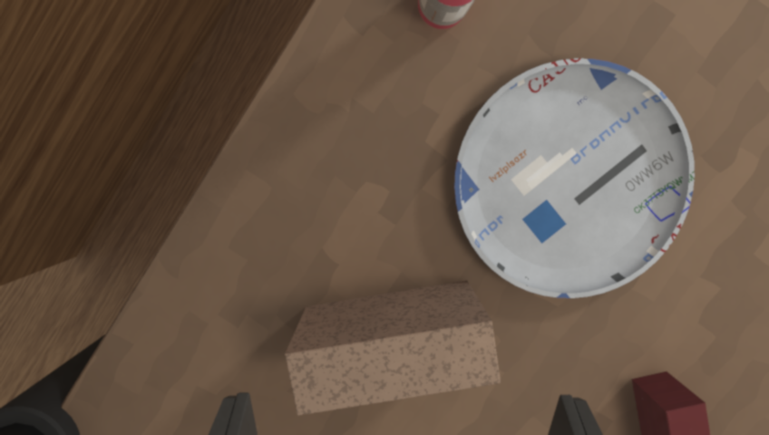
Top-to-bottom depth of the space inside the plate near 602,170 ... 1.7 cm
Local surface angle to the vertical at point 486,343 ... 90 deg
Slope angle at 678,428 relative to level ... 0 deg
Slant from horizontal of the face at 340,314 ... 90 deg
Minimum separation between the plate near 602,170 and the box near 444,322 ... 2.4 cm
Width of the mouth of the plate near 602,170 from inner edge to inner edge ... 19.9 cm
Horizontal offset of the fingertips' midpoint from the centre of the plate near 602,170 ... 16.4 cm
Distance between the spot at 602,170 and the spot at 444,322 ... 20.8 cm
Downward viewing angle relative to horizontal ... 82 deg
